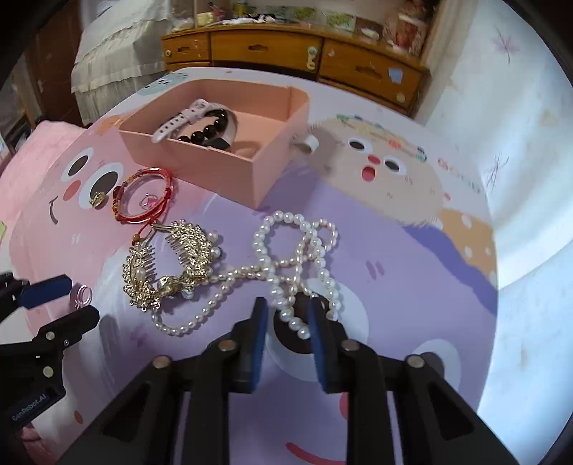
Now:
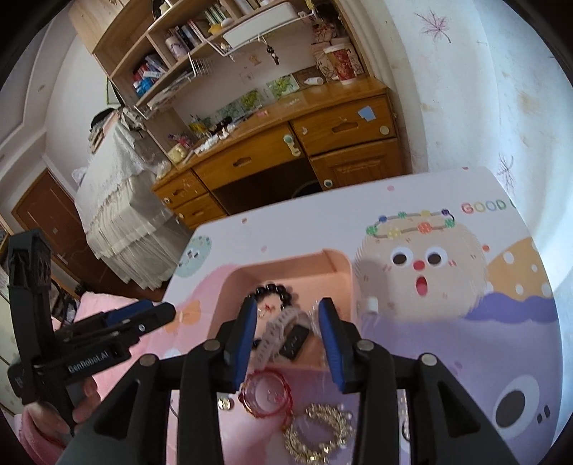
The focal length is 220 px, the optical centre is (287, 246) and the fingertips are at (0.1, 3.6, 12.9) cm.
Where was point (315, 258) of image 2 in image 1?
[277, 91]
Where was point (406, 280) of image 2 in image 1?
[355, 160]
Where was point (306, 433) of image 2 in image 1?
[155, 256]
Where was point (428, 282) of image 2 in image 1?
[376, 175]
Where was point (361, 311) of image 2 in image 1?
[295, 141]
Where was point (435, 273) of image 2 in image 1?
[387, 174]
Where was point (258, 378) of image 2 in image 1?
[147, 178]
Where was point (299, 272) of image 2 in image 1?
[252, 109]
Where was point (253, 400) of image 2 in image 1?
[126, 201]
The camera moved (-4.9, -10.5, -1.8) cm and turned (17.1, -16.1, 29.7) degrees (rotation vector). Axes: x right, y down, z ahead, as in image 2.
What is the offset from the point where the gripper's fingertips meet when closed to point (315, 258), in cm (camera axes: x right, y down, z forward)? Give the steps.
Same point in image 1: (277, 91)
Lens distortion: too large to triangulate
Estimated depth ≈ 25.7 cm
Right of the camera = (x - centre x) · depth / focal length = (315 - 287) · 25.7 / 220 = 3.3 cm
Down from the camera = (y - centre y) · depth / focal length = (258 - 246) · 25.7 / 220 = 1.4 cm
Offset = (right, down, depth) - fingertips = (3.3, 1.4, 25.7) - (0.1, 3.6, 12.9) = (3.2, -2.2, 12.8) cm
Between the fingers? no
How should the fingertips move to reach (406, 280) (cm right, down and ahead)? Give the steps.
Same point in image 1: (355, 160)
Lens distortion: too large to triangulate
Estimated depth ≈ 22.4 cm
Right of the camera ≈ 13.7 cm
Down from the camera ≈ 3.9 cm
Offset = (right, down, depth) - fingertips = (13.7, 3.9, 22.4) - (0.1, 3.6, 12.9) = (13.6, 0.3, 9.5) cm
Between the fingers? no
